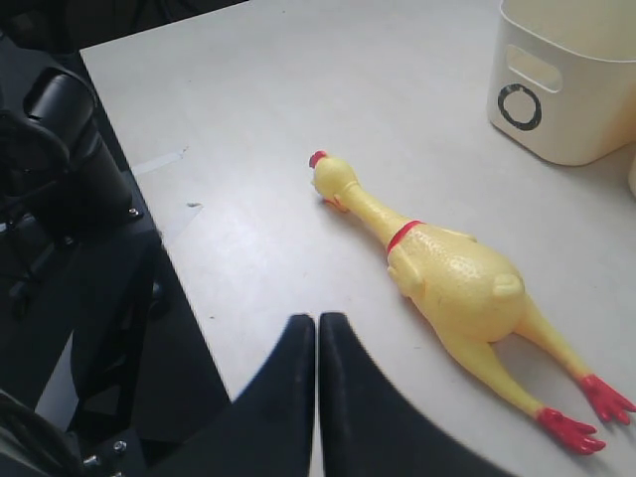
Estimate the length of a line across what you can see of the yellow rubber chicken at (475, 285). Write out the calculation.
True size ≈ 8.3 cm
Edges: (431, 324), (506, 259)
Size in the image = √((506 − 431)² + (324 − 259)²) = 99 px
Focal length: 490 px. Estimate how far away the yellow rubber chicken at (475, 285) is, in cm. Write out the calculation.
Distance = focal length × true size / size in the image = 490 × 8.3 / 99 = 41.1 cm
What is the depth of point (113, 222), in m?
0.534
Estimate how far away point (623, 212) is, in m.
0.525
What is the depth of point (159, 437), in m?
0.508
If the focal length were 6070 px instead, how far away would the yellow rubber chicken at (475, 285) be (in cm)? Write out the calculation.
Distance = focal length × true size / size in the image = 6070 × 8.3 / 99 = 508.9 cm
